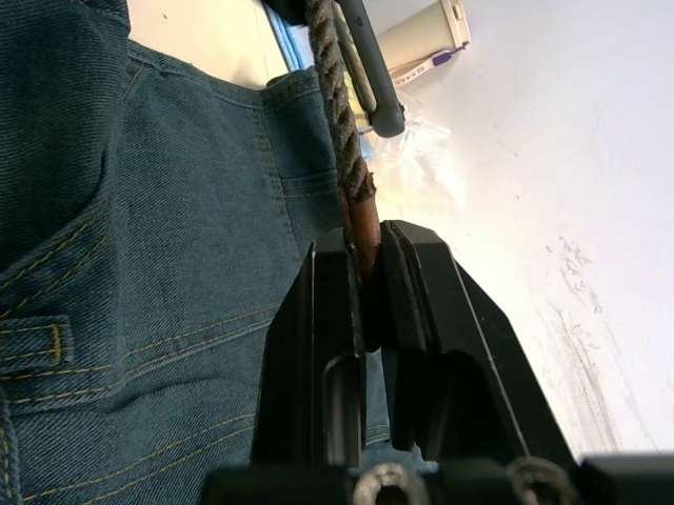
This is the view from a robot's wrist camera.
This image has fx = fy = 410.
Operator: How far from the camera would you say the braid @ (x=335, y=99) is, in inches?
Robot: ~3.0 inches.
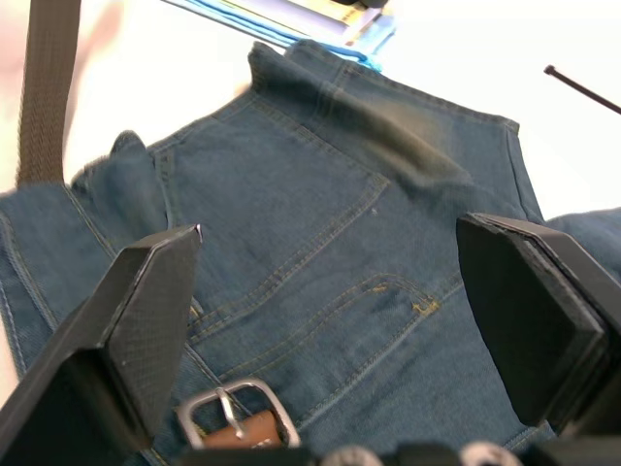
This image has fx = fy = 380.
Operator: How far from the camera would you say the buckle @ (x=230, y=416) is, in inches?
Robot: ~7.0 inches.
